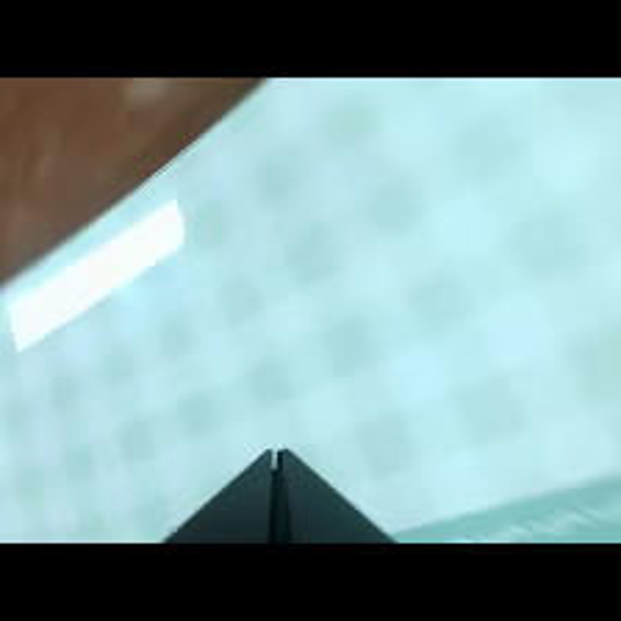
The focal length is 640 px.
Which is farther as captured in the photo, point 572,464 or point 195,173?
point 195,173

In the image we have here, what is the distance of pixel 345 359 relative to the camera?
0.489 meters

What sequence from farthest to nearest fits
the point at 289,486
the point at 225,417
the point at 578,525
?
the point at 225,417, the point at 578,525, the point at 289,486

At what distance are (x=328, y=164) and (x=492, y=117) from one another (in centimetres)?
12.5

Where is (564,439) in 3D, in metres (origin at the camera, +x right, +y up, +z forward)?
(0.187, -0.060, 0.404)

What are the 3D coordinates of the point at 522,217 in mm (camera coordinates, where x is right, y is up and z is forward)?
(168, 85, 423)

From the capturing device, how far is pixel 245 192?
0.545 meters

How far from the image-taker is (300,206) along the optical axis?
1.688ft

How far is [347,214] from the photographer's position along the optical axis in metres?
0.492

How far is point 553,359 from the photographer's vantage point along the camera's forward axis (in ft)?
1.341

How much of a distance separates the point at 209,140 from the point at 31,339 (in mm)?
296

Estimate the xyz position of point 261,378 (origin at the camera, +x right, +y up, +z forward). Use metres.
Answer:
(-0.006, -0.028, 0.529)

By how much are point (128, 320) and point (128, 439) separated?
11.4 centimetres

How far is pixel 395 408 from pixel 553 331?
12.0 centimetres

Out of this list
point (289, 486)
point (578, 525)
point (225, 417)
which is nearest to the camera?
point (289, 486)

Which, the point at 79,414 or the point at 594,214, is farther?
the point at 79,414

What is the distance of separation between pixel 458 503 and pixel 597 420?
10.5 centimetres

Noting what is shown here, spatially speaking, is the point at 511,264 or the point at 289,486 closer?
the point at 289,486

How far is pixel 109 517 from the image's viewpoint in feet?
1.978

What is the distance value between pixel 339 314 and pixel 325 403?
0.070 metres

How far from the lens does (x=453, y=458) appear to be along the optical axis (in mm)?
440

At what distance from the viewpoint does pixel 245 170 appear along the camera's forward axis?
0.547 metres

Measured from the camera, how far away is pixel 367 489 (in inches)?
18.62
